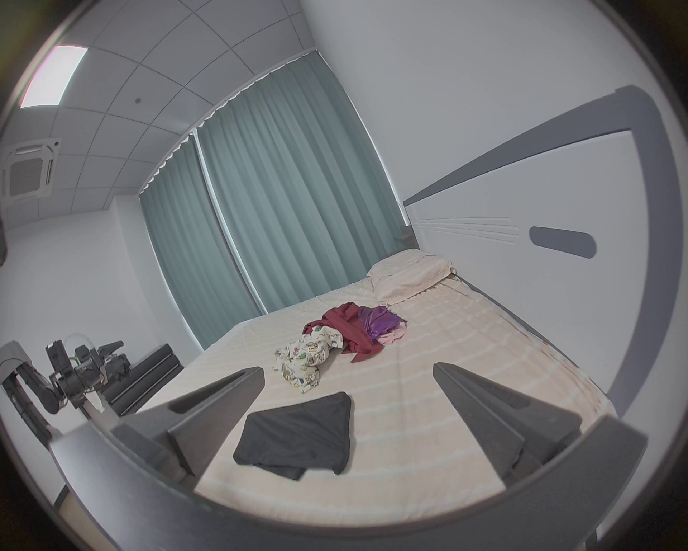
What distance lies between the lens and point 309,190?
5.529ft

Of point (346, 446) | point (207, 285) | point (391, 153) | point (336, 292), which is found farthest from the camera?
point (207, 285)

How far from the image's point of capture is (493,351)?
0.38 m

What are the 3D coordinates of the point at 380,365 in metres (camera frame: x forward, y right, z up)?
(0.538, 0.115, -0.277)

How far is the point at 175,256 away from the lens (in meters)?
2.06

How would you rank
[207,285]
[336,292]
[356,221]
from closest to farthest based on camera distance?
[336,292] < [356,221] < [207,285]

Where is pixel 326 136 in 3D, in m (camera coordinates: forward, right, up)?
(1.532, -0.164, 1.337)

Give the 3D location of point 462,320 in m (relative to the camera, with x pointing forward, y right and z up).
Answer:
(0.543, 0.397, -0.148)

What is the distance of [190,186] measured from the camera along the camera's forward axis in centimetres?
177.4

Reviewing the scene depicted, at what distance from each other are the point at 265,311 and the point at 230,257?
75.1 cm

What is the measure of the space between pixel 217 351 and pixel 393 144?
75.33 inches

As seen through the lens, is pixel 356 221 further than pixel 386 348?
Yes

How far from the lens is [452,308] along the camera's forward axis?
2.065ft

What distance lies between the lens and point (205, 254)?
1986 millimetres

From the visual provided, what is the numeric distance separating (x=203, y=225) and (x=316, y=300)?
1.73m

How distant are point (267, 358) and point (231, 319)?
1731mm

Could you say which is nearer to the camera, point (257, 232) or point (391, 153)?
point (391, 153)

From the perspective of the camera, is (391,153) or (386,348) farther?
(391,153)

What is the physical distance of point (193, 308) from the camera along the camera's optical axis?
2237 mm

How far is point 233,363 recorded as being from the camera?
0.94 metres

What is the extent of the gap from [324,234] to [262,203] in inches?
29.01

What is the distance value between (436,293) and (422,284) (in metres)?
0.09

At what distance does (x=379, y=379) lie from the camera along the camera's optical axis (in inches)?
18.95
